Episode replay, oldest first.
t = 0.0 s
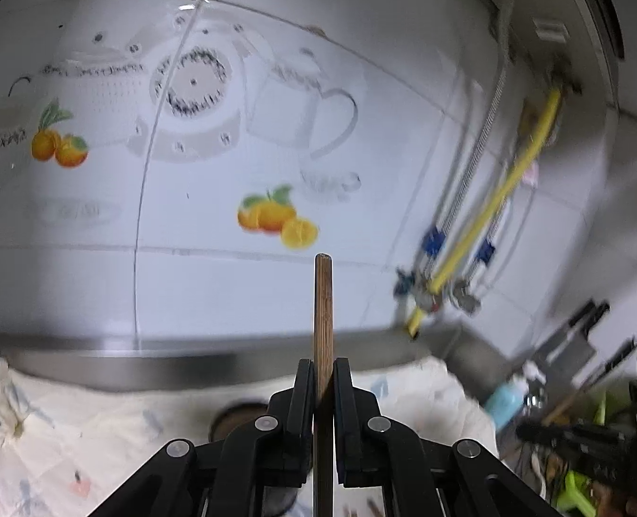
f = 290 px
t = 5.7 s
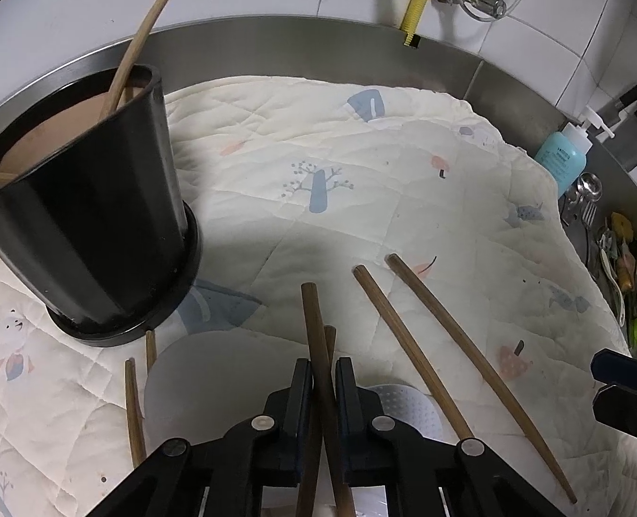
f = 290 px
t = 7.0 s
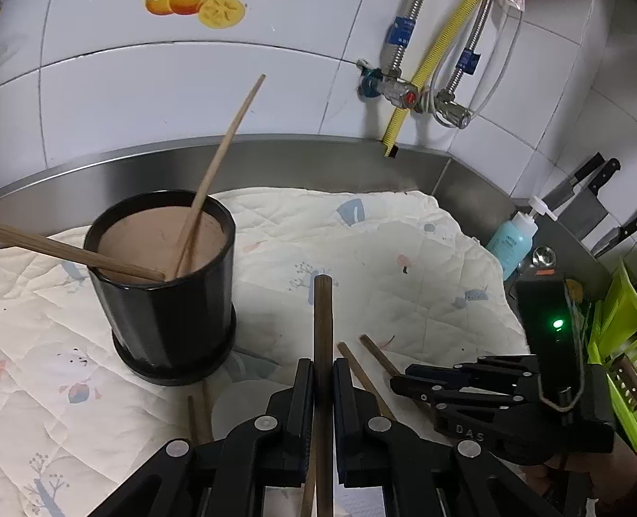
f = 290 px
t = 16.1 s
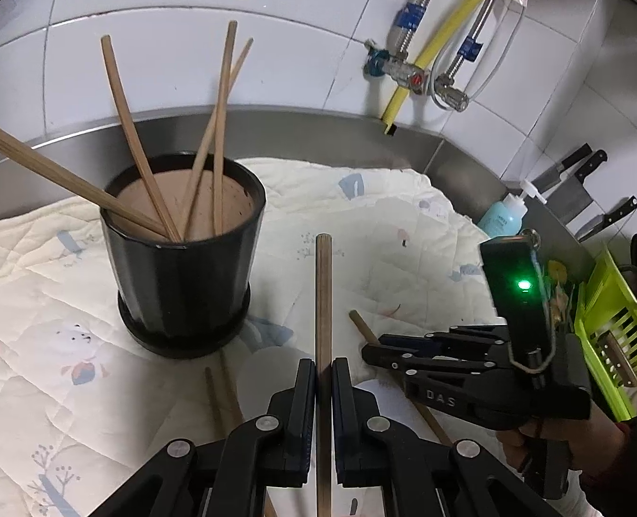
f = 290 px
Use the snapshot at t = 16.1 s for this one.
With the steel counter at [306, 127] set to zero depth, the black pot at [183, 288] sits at -7 inches.
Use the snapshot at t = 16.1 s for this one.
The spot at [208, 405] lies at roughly 7 inches from the camera.
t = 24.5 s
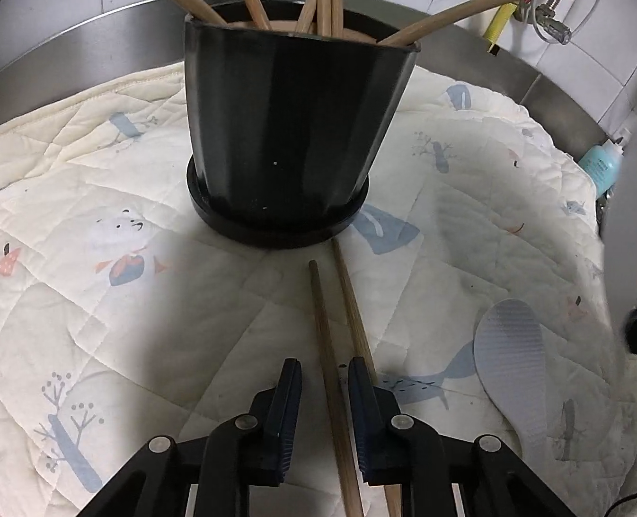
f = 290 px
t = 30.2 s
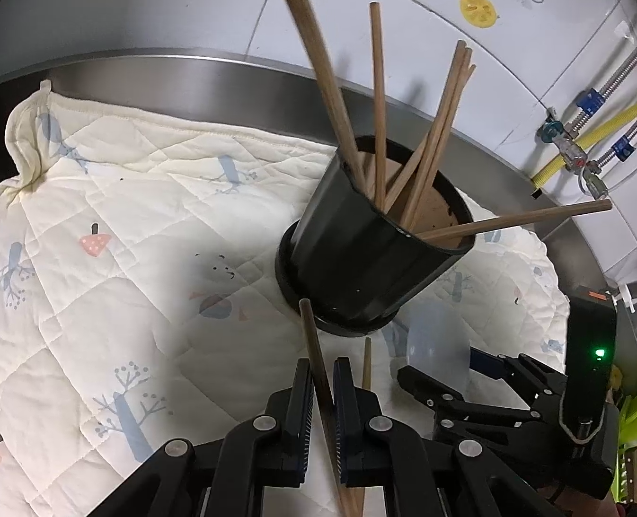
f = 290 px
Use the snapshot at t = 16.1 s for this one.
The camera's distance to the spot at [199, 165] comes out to 7 inches.
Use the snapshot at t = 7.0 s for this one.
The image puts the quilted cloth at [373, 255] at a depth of 15 inches.
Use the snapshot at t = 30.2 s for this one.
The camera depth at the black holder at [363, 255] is 6 inches.
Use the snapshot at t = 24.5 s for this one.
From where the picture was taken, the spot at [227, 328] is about 5 inches away.
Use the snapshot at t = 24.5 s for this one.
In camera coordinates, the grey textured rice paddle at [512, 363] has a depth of 6 inches.
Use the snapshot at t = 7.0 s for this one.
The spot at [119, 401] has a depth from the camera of 7 inches.
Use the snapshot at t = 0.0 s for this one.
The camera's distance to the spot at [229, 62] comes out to 8 inches.
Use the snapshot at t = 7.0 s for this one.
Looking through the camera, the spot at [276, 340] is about 10 inches away.
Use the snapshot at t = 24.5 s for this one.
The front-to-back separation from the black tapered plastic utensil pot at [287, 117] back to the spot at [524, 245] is 4 inches.
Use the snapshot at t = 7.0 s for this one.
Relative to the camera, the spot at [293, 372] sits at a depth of 9 inches.
